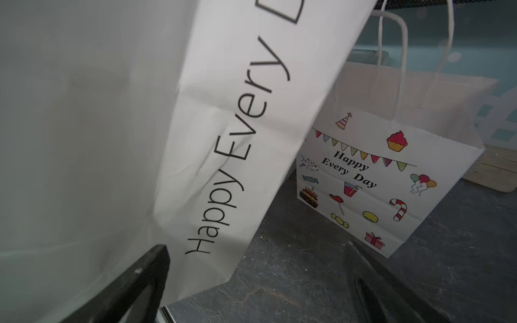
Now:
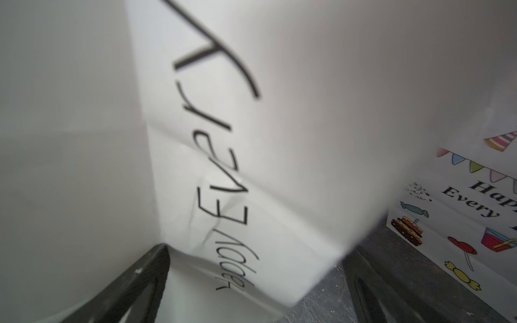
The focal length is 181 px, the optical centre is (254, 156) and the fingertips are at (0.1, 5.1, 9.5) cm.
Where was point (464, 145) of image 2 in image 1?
[327, 128]
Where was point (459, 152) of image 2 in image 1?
[326, 132]
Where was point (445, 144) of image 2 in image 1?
[319, 128]
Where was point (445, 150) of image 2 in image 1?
[319, 132]
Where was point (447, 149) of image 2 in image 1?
[320, 131]
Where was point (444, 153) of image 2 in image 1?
[319, 134]
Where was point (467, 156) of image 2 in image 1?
[330, 134]
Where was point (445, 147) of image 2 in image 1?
[319, 129]
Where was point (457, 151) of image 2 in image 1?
[325, 132]
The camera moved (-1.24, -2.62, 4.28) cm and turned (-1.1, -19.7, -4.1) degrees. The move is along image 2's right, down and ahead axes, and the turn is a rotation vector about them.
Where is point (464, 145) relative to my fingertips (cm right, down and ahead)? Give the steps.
In image 1: (327, 128)
Lens distortion: small
Corrected for the turn = (327, 128) rotated by (1.1, 19.7, 4.1) degrees = (418, 126)
Shift in x = 418 − 464 = -46 px
Pixels from centre = 418 − 254 = 164 px
Depth = (focal length × move right − pixels from centre × move ahead) / shift = (181 × (-1.24) − 164 × 4.28) / (-46) = (-224.44 − 701.92) / (-46) = -926.36 / (-46) = 20.1 cm
Right of the camera = (x − centre x) × depth / focal length = (464 − 254) × 20.1 / 181 = 23.3 cm
Down from the camera = (y − centre y) × depth / focal length = (145 − 156) × 20.1 / 181 = -1.2 cm
From the fingertips = (right, down, depth) − fingertips = (23.3, -1.2, 20.1) − (0.1, 5.1, 9.5) = (23.2, -6.3, 10.6) cm
Is that point where the fingertips would close? no
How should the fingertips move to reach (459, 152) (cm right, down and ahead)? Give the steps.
In image 1: (326, 132)
Lens distortion: small
Corrected for the turn = (326, 132) rotated by (1.1, 19.7, 4.1) degrees = (416, 131)
Shift in x = 416 − 459 = -43 px
Pixels from centre = 416 − 254 = 162 px
Depth = (focal length × move right − pixels from centre × move ahead) / shift = (181 × (-1.24) − 162 × 4.28) / (-43) = (-224.44 − 693.36) / (-43) = -917.8 / (-43) = 21.3 cm
Right of the camera ≈ 24.3 cm
Down from the camera ≈ -0.4 cm
From the fingertips = (right, down, depth) − fingertips = (24.3, -0.4, 21.3) − (0.1, 5.1, 9.5) = (24.2, -5.5, 11.8) cm
Is that point where the fingertips would close? no
